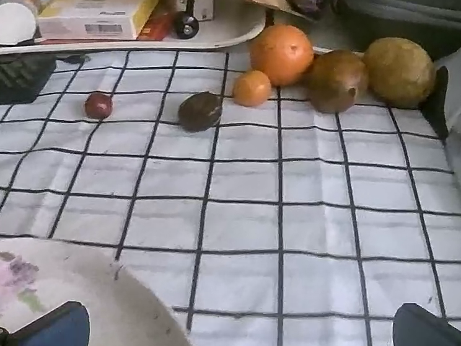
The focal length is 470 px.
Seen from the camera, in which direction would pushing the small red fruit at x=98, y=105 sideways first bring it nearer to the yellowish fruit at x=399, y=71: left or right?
right
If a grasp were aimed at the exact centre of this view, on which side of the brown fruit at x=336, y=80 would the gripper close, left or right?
left
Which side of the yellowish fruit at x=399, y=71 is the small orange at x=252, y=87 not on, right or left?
right
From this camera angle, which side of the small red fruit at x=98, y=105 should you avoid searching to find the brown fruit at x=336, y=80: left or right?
left
